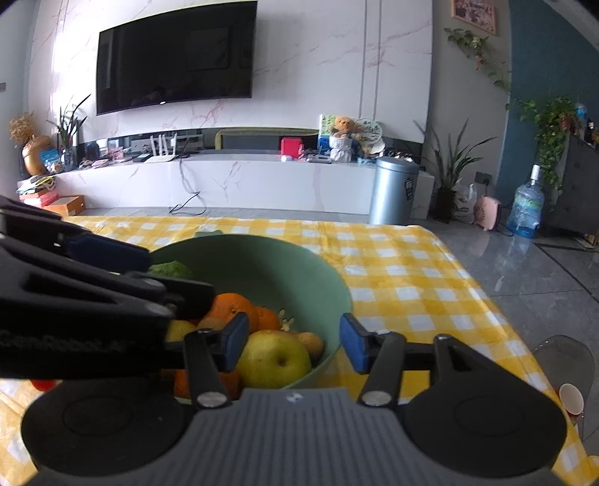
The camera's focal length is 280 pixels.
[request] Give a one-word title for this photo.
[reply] Tabletop
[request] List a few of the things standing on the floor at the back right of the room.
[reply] Trash can, potted plant, water bottle
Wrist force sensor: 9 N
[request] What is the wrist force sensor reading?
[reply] The wrist force sensor reads 9 N.
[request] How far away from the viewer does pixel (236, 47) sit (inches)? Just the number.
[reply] 54.7
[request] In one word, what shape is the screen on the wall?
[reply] Rectangular
